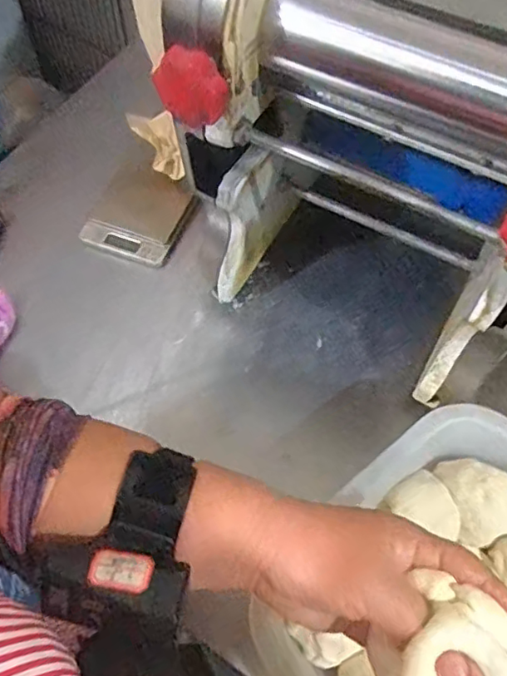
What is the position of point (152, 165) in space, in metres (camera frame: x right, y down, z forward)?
(-0.118, -0.202, 0.664)

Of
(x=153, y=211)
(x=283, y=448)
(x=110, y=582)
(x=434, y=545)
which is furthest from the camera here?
(x=153, y=211)

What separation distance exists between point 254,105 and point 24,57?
3.733ft

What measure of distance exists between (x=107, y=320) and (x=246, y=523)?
363 mm

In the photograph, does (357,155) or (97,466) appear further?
(357,155)

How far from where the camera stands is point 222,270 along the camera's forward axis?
56.6cm

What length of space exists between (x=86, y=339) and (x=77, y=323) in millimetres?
25

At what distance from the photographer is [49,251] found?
0.653m

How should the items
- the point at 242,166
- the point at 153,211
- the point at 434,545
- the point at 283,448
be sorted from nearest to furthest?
1. the point at 434,545
2. the point at 242,166
3. the point at 283,448
4. the point at 153,211

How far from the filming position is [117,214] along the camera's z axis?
65.7 centimetres

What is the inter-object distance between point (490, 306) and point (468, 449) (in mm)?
135

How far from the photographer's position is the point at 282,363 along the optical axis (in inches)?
23.16

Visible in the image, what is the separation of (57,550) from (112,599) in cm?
5.1

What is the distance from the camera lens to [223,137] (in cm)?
39.4

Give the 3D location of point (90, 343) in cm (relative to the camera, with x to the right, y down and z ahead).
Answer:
(-17.0, 0.6, 59.0)

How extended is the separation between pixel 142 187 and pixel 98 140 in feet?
0.287

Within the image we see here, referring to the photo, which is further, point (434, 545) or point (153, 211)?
point (153, 211)

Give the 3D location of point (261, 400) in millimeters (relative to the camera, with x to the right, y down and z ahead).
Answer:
(7, 62, 572)

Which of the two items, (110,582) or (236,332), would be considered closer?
(110,582)

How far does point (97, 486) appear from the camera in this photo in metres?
0.296

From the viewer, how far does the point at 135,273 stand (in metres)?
0.633

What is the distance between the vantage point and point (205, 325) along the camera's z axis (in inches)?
23.65

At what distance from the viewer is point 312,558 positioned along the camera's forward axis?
28.0cm
